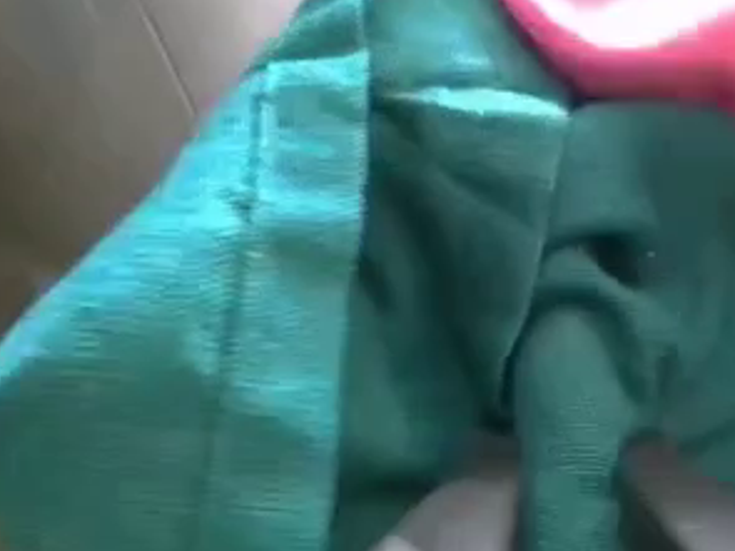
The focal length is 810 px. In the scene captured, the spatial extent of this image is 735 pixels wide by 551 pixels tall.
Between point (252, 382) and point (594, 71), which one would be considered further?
point (594, 71)

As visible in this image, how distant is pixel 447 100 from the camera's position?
10.6 centimetres

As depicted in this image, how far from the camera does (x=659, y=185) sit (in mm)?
108

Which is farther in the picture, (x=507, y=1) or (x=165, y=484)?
(x=507, y=1)

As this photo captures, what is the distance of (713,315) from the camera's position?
10.3cm

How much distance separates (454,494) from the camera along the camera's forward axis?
0.269 feet

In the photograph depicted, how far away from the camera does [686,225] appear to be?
4.23 inches

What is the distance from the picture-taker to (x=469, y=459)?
91mm

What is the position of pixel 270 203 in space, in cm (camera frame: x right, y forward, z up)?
(-1.0, 9.4, 0.8)

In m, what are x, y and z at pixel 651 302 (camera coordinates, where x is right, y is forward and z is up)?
(0.036, 0.099, -0.003)

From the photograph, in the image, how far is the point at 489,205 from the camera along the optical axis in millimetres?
101

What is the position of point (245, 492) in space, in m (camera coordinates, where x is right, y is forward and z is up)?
(-0.012, 0.084, -0.022)

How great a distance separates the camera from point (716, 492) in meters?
0.078

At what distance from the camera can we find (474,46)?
11.2 centimetres

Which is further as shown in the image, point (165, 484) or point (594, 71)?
point (594, 71)

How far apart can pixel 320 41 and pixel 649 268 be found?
0.171 ft

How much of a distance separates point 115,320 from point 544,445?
4.8 cm

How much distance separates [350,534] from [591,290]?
0.041 meters

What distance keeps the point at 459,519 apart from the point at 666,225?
0.054m
